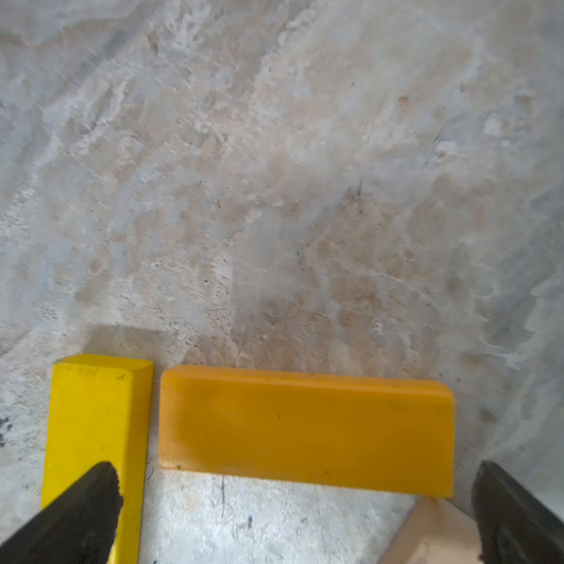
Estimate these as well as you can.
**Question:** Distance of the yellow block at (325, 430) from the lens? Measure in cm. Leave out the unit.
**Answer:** 11.2

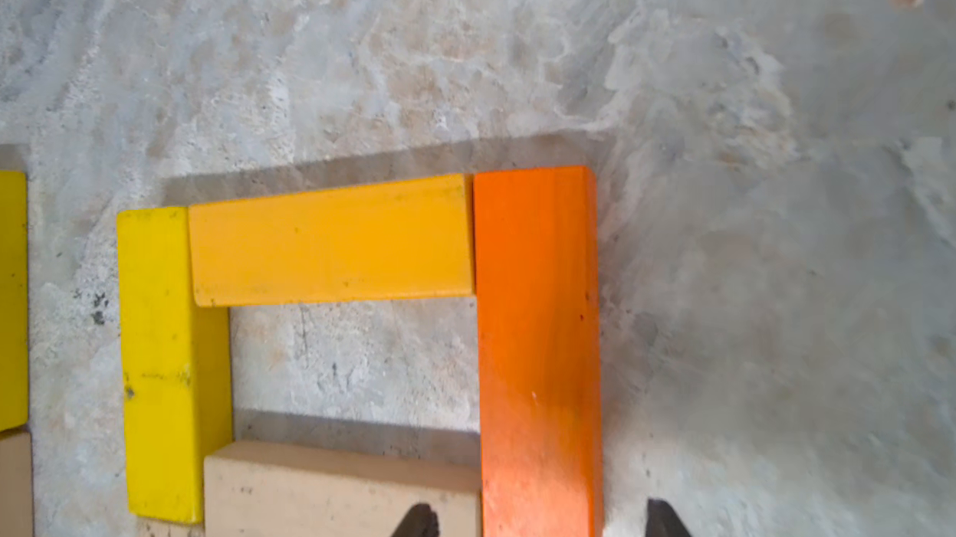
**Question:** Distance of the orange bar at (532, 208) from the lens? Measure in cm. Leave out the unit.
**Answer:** 12.7

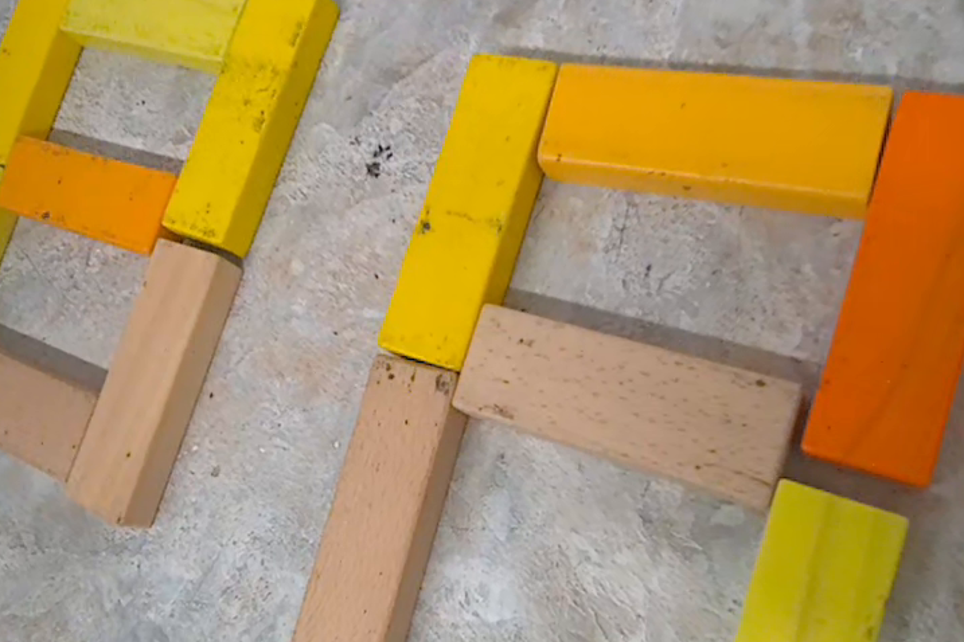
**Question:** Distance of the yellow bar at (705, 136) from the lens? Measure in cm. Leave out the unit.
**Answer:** 24.9

